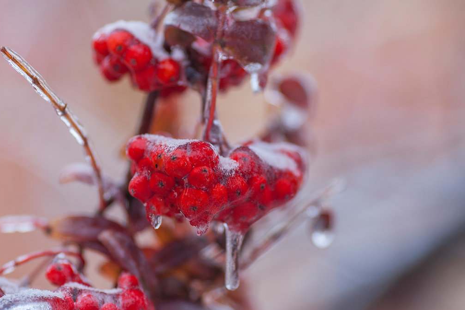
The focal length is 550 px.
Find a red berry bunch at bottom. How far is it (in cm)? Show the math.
Pixel: (213, 179)
Opposite edges: (133, 176), (301, 182)
Span in pixels = √((301 - 133)² + (182 - 176)²) = 168 px
True span ≈ 4.8 cm
Distance from the camera = focal length · true span / span in pixels = 550 · 4.8 / 168 = 15.7 cm
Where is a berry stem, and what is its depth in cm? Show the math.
Pixel: (59, 111)
Opposite edges: (5, 47), (104, 205)
Span in pixels = √((104 - 5)² + (205 - 47)²) = 186 px
True span ≈ 5.7 cm
Distance from the camera = focal length · true span / span in pixels = 550 · 5.7 / 186 = 16.9 cm
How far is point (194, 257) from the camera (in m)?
0.211
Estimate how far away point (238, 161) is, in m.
0.162
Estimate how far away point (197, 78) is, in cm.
18.6
